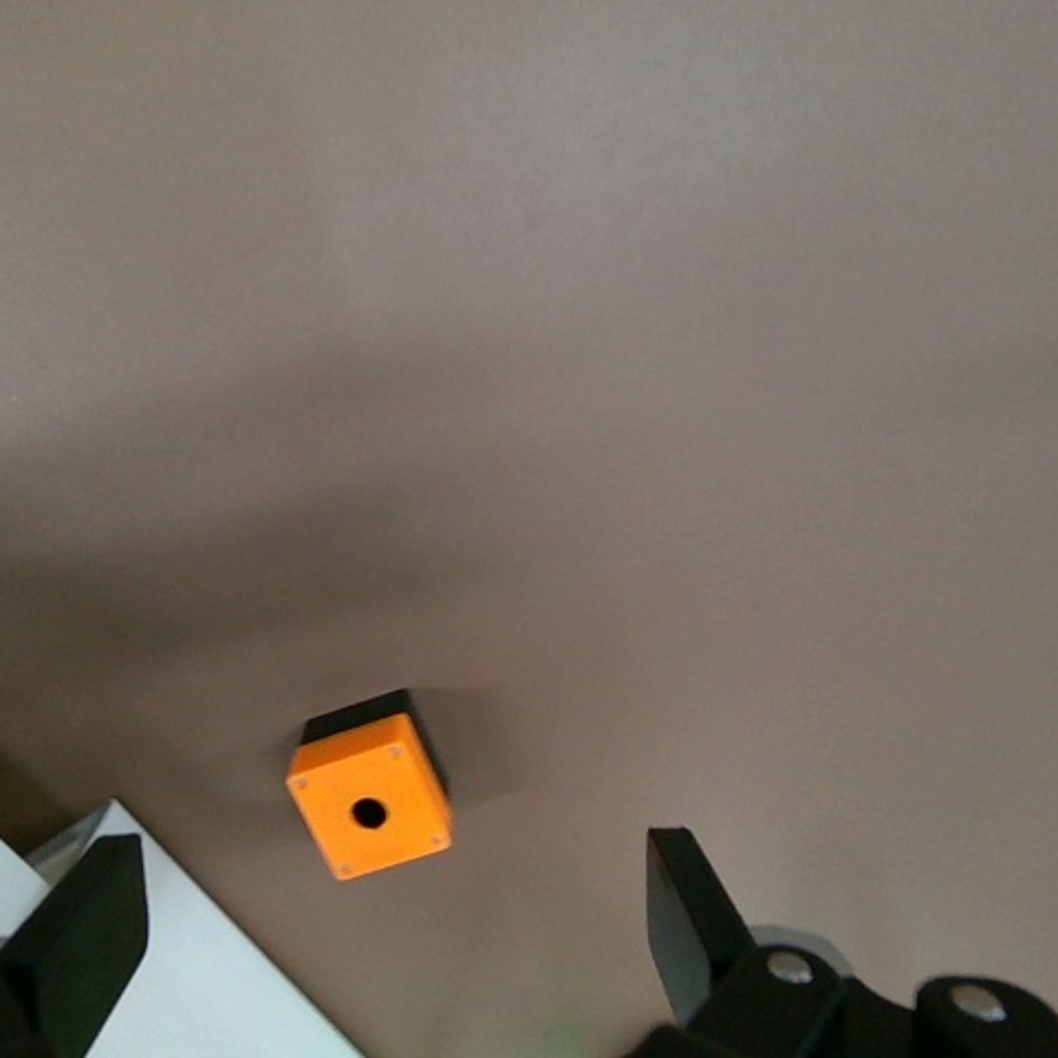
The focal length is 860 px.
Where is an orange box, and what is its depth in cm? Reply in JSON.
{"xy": [366, 787], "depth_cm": 48.7}
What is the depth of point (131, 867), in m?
0.142
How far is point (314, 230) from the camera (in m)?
0.448
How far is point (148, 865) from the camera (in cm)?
55.2
